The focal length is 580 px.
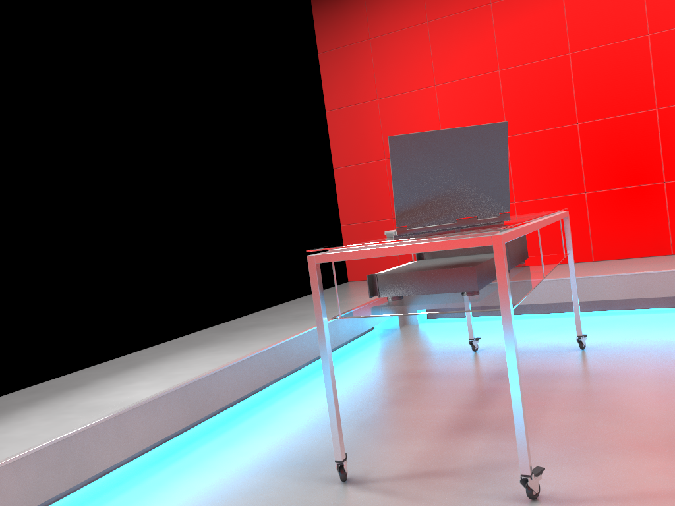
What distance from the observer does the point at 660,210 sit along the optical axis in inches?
158

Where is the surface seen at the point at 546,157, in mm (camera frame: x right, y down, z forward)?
(1541, -701, 4304)

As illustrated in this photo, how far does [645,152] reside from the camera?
401 cm

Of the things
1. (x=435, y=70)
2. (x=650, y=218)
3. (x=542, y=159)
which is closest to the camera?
(x=650, y=218)

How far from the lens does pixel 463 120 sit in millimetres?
4553

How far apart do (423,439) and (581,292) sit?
2018 mm

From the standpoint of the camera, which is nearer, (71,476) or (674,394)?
(71,476)

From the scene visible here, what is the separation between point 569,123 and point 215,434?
10.9ft

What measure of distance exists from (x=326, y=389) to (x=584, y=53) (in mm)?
3511

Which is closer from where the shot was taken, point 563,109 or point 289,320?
point 289,320

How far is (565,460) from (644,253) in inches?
114

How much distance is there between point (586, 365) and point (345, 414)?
3.57 ft

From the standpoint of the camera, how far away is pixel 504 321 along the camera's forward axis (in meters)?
1.43

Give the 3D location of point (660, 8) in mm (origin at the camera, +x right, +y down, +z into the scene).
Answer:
(2147, -1625, 3889)

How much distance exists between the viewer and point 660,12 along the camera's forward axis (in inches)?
153

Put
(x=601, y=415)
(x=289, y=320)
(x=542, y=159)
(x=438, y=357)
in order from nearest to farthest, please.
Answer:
1. (x=601, y=415)
2. (x=438, y=357)
3. (x=289, y=320)
4. (x=542, y=159)

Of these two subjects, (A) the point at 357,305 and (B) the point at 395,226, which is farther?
(B) the point at 395,226

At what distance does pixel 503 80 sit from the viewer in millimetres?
4386

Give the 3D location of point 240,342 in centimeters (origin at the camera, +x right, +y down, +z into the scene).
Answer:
(-47, 44, 283)

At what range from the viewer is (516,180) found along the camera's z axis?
4.42 meters

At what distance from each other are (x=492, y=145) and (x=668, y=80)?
9.84 feet

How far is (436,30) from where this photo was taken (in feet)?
15.0

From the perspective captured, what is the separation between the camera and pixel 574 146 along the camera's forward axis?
421 centimetres
